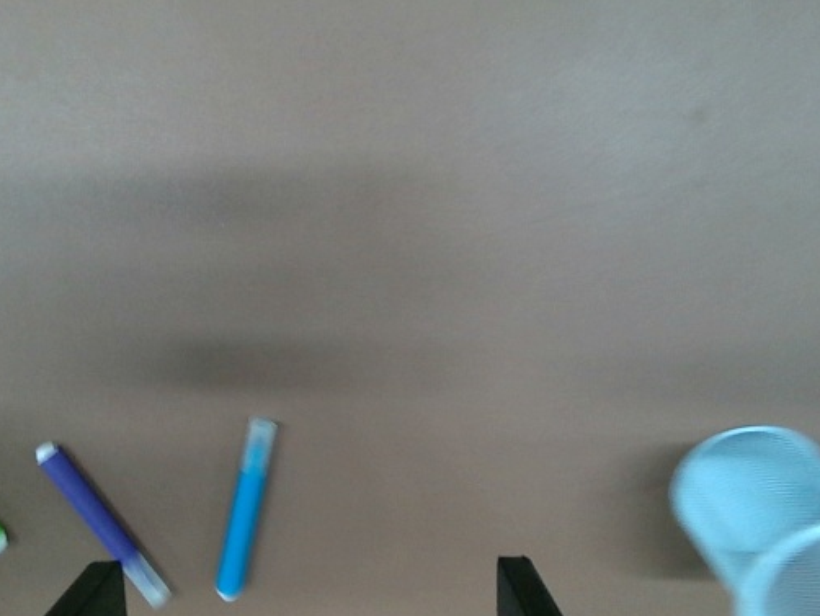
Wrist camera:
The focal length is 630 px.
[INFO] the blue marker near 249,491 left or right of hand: left
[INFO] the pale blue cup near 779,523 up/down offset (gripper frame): down by 39 mm
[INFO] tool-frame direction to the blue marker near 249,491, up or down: down
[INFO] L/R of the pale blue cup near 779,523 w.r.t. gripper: right
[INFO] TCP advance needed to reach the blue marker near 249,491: 234 mm
